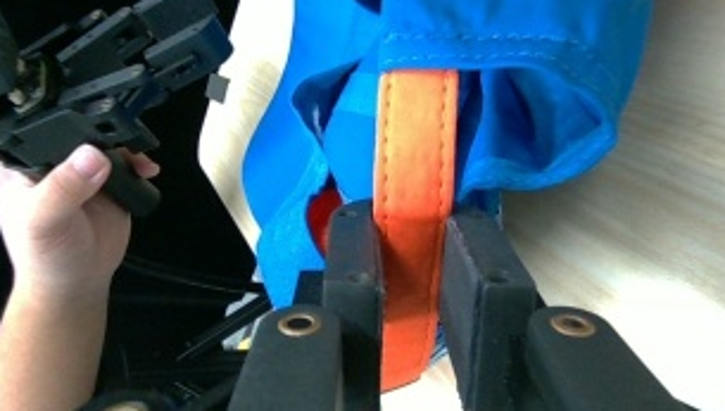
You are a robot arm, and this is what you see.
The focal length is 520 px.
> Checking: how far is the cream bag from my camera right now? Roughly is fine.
I can't see the cream bag here.
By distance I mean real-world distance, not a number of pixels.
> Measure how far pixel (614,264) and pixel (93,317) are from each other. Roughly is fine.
308 mm
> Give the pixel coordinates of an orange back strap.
(412,141)
